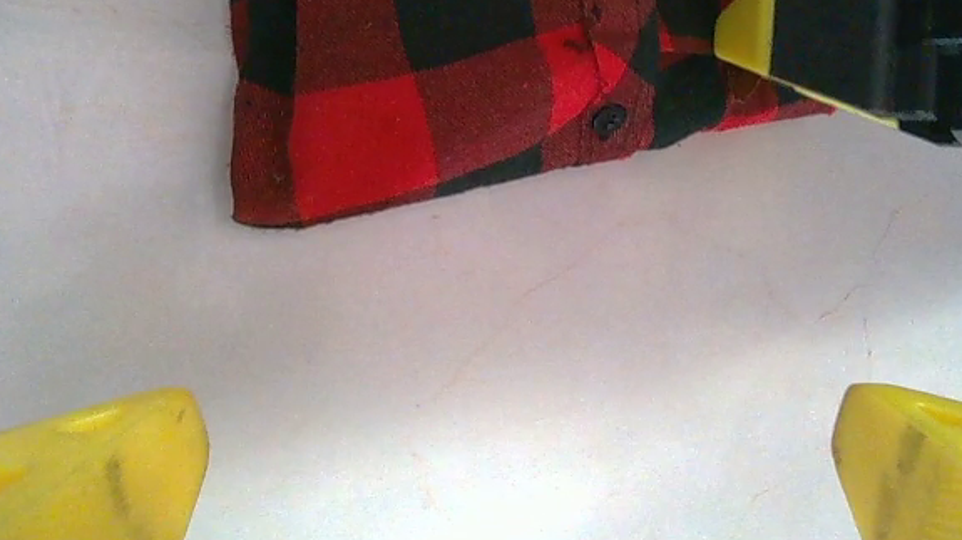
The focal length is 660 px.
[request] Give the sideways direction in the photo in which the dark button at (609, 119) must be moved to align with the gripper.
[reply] left
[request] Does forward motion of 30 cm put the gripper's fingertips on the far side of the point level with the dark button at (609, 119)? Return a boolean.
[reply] true
